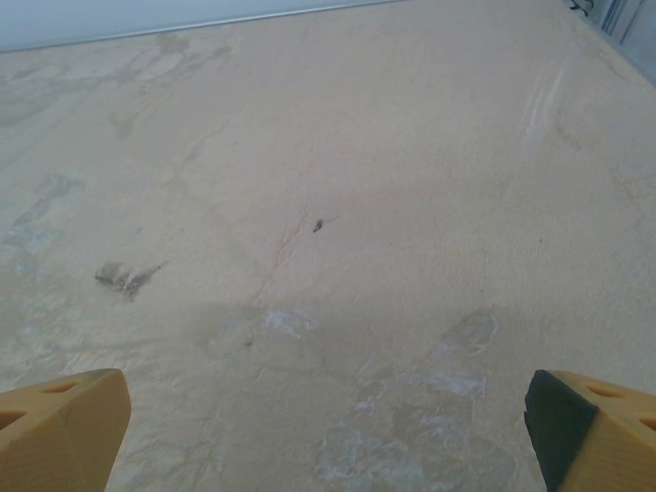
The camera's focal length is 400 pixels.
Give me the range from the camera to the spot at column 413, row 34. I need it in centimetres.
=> 32.1 cm
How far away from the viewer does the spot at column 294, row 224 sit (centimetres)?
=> 20.8 cm
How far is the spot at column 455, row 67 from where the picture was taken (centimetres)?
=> 28.7 cm
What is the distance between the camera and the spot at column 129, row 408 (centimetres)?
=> 9.7 cm
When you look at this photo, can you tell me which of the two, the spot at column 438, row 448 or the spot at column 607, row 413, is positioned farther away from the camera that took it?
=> the spot at column 438, row 448
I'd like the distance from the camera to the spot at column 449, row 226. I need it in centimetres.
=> 19.9 cm
